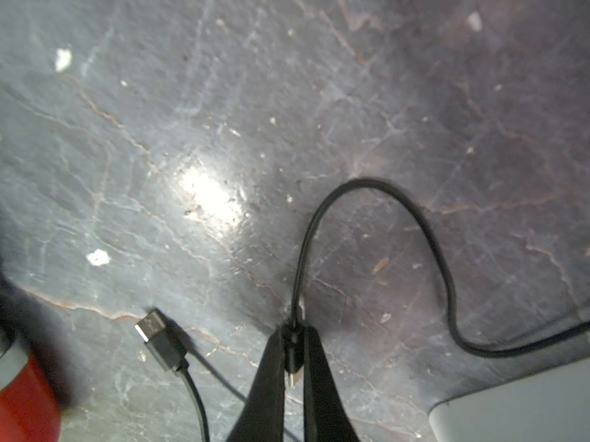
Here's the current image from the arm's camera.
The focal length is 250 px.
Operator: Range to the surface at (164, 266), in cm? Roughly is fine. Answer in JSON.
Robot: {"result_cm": 9}
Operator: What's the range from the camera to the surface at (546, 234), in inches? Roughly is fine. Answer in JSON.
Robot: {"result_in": 3}
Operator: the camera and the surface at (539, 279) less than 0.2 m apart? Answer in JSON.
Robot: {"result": true}
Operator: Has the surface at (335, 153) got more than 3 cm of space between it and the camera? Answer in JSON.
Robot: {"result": true}
